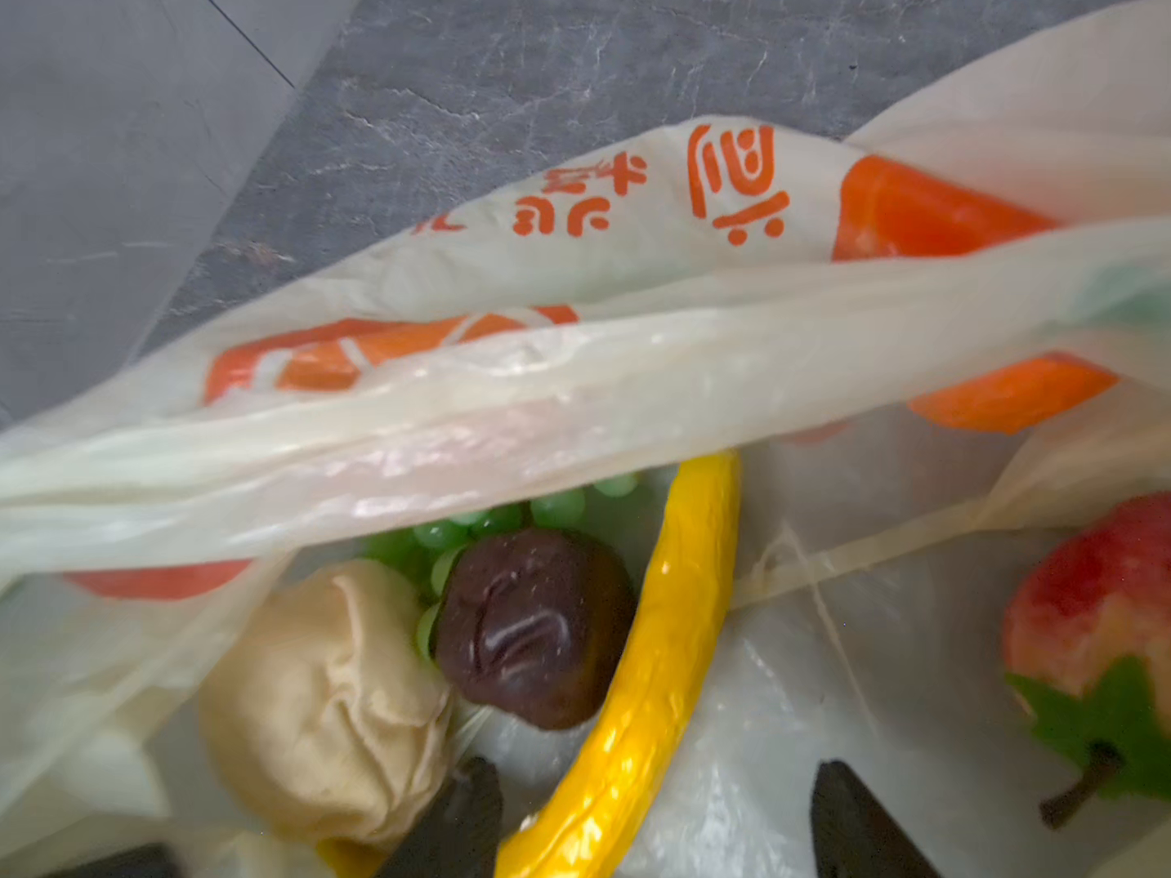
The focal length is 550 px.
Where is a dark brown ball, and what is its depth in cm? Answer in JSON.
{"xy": [533, 626], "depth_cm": 14.8}
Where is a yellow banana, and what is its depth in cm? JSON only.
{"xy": [672, 626], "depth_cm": 15.2}
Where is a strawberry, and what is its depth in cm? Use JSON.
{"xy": [1121, 598], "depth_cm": 11.8}
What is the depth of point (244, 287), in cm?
28.9
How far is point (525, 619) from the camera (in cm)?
14.8
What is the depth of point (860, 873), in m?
0.072
